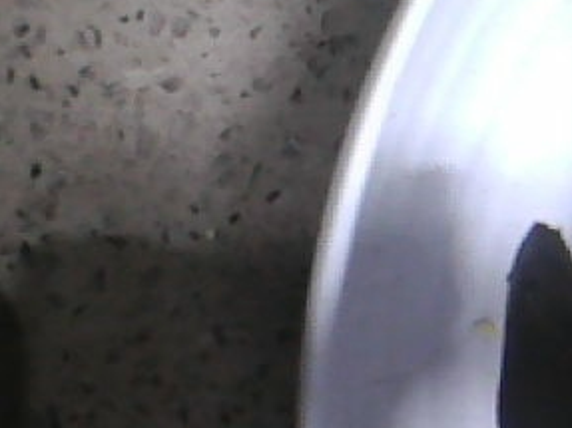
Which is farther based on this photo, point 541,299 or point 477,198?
point 477,198

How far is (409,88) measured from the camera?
129 millimetres

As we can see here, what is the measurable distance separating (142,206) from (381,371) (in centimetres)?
4.1

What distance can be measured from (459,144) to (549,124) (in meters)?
0.02

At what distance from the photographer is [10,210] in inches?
5.03

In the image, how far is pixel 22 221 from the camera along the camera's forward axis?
129 millimetres

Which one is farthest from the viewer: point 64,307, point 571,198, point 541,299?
point 571,198

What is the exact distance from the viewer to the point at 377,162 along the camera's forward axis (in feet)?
0.42

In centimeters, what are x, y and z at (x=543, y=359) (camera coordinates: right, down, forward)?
(2.7, 1.5, 10.4)

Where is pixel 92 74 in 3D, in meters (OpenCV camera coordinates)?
(-0.026, -0.019, 0.129)

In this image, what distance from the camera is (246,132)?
0.14 m

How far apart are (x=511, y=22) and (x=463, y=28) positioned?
0.034 feet

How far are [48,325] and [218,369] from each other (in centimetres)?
2.5

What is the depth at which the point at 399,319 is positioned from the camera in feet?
0.47

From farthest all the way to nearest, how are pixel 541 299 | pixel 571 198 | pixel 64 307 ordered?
1. pixel 571 198
2. pixel 64 307
3. pixel 541 299

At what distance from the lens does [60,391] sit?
0.13 meters

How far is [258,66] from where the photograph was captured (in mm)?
137

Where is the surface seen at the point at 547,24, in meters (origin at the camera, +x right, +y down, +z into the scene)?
(0.039, -0.028, 0.145)

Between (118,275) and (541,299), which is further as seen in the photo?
(118,275)

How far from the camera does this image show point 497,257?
149 mm

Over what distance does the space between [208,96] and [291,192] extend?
1.9cm

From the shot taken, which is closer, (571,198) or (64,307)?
(64,307)
